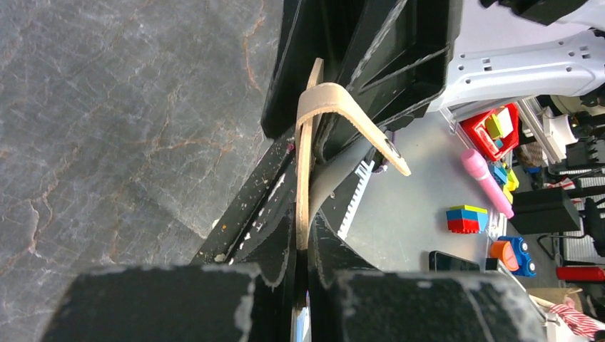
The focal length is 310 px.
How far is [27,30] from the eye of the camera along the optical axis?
26.7 centimetres

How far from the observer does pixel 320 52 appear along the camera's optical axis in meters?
0.166

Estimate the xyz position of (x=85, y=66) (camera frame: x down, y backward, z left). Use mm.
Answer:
(-100, -288, 208)

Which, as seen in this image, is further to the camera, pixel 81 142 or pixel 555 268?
pixel 555 268

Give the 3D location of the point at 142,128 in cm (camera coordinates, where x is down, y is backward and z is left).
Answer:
(-4.4, -30.5, 16.4)

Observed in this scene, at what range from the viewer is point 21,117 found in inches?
9.86

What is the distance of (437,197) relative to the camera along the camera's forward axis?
2.004ft

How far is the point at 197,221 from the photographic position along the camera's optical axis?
1.044 feet

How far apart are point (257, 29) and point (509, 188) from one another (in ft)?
2.380

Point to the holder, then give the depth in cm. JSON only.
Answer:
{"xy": [305, 164], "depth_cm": 10.4}

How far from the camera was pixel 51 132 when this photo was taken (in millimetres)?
260

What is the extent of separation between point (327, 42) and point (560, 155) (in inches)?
53.76

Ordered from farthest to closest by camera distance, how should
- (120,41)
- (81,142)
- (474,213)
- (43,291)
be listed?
(474,213), (120,41), (81,142), (43,291)

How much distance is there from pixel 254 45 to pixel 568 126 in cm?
121.7

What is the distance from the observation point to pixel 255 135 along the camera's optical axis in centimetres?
38.6

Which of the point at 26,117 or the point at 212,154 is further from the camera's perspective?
the point at 212,154

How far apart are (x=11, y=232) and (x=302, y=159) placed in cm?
26.1

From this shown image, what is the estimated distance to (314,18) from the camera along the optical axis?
15.5 cm
